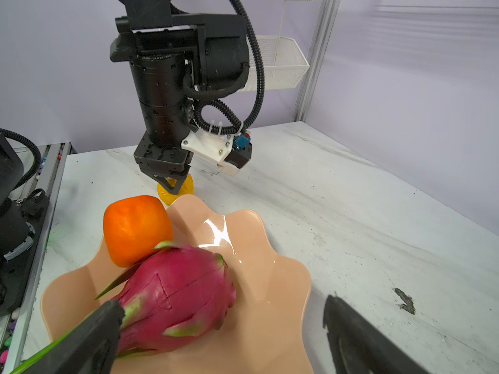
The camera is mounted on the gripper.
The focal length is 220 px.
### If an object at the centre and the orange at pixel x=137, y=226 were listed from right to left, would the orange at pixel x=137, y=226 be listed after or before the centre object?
after

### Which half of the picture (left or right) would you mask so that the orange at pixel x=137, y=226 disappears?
left

